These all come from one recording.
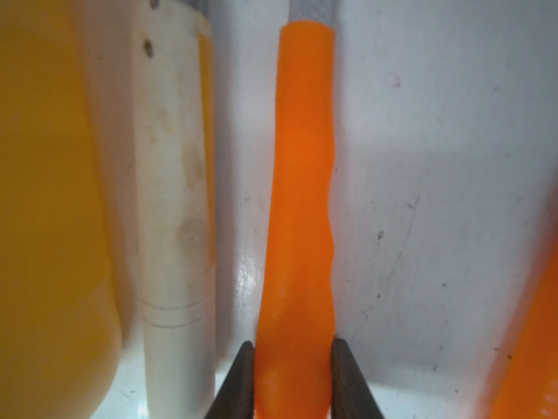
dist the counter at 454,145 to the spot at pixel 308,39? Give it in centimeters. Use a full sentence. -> The segment joining the counter at 454,145 and the spot at pixel 308,39 has a length of 5.3 centimetres.
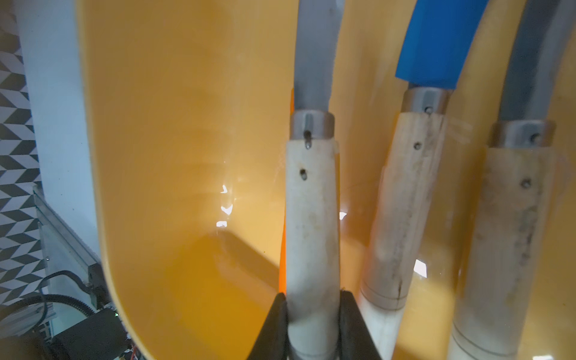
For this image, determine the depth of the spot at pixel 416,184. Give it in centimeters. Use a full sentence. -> The distance from the camera to the spot at pixel 416,184 is 8.4 centimetres.
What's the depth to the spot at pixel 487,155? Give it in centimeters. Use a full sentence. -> The spot at pixel 487,155 sits 8.4 centimetres from the camera.
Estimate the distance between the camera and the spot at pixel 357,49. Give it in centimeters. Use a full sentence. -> The z-distance from the camera to the spot at pixel 357,49 is 10.0 centimetres.
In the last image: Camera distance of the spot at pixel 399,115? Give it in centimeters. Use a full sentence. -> Seen from the camera, the spot at pixel 399,115 lies at a depth of 9.1 centimetres.
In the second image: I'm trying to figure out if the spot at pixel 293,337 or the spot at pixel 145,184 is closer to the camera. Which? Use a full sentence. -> In the depth comparison of the spot at pixel 293,337 and the spot at pixel 145,184, the closer one is the spot at pixel 293,337.
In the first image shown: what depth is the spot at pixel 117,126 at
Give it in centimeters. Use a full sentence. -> The camera is separated from the spot at pixel 117,126 by 7.9 centimetres.
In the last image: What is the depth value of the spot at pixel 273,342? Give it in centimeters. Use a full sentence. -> From the lens, the spot at pixel 273,342 is about 6.4 centimetres away.
